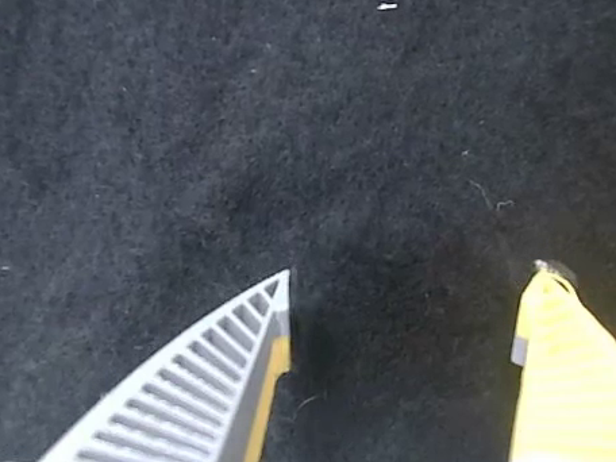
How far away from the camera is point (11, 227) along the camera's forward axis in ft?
0.45

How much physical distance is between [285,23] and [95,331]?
7.9 centimetres

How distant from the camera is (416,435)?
13.5 cm

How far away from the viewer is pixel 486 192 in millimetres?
131

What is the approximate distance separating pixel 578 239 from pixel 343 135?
55 mm

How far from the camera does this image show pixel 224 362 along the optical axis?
0.10 meters

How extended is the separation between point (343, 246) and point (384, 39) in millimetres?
46

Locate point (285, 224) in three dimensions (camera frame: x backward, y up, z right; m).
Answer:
(-0.134, 0.001, -0.005)

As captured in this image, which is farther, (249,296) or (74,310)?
(74,310)

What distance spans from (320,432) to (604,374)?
0.213ft

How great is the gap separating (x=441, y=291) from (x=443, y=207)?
1.8 cm

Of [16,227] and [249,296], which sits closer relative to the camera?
[249,296]

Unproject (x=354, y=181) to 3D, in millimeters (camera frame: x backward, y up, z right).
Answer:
(-133, 11, 10)

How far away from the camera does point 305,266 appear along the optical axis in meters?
0.13

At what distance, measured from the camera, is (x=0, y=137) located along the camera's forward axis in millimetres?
136

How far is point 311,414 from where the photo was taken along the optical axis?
0.445ft

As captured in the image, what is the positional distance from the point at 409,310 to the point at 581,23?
72mm

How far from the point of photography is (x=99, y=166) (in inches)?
5.32

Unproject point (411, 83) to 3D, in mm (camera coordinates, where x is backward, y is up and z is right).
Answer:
(-131, 32, 22)

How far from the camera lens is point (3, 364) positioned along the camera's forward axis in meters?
0.14
